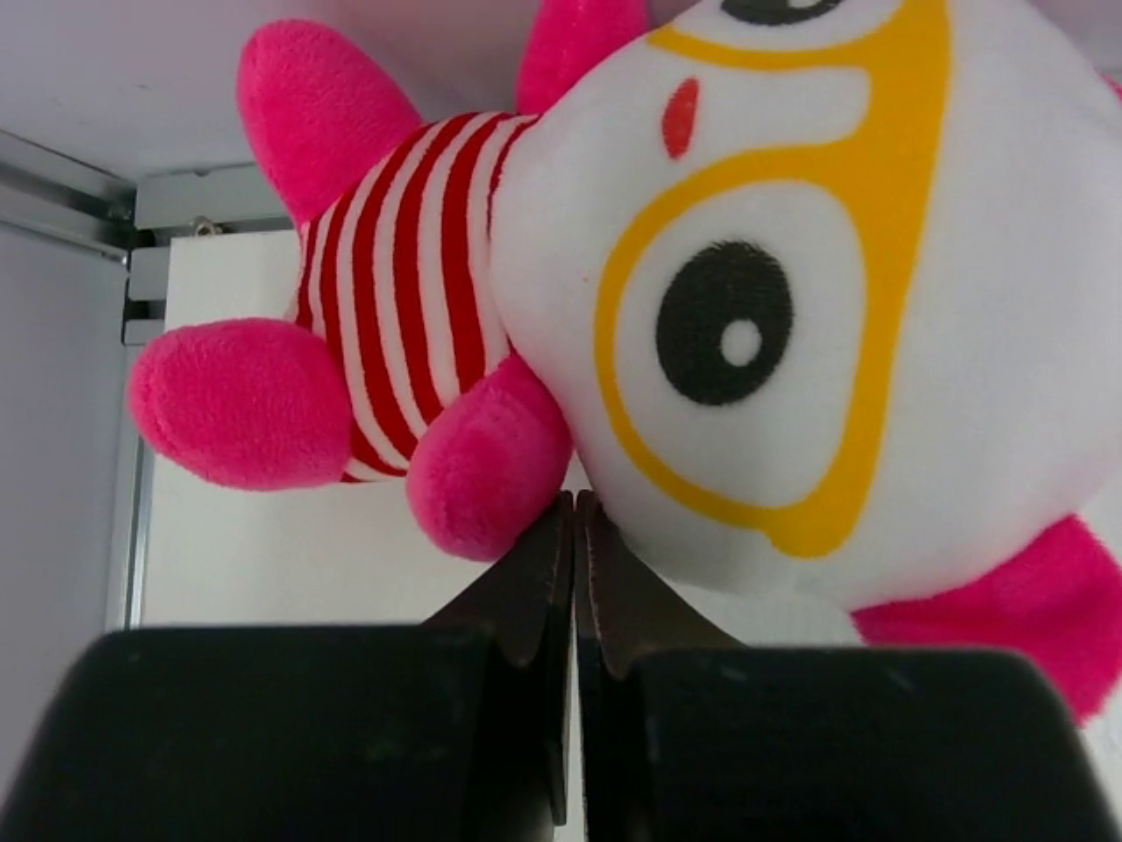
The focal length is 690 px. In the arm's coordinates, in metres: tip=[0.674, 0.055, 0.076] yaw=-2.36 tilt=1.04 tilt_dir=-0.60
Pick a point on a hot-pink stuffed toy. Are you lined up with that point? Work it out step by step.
Hot-pink stuffed toy: at (789, 249)
Going straight down, the gripper lands at: (574, 510)
Offset right in the image ~ 0.047 m
Offset up in the image ~ 0.036 m
Image right, in the arm's axes = (cos(yaw), sin(yaw)) = (cos(-2.36), sin(-2.36)) = (-0.710, -0.704)
Image up, in the arm's axes = (-sin(yaw), cos(yaw)) = (0.704, -0.710)
Move = offset right * image right + offset up * image up = 0.047 * (-0.710, -0.704) + 0.036 * (0.704, -0.710) = (-0.008, -0.059) m
Goal = tip + move = (0.674, 0.055) + (-0.008, -0.059) = (0.666, -0.004) m
Distance to move = sqrt((-0.008)**2 + (-0.059)**2) = 0.060 m
Lined up (within 0.02 m)? 0.060 >= 0.02, so no
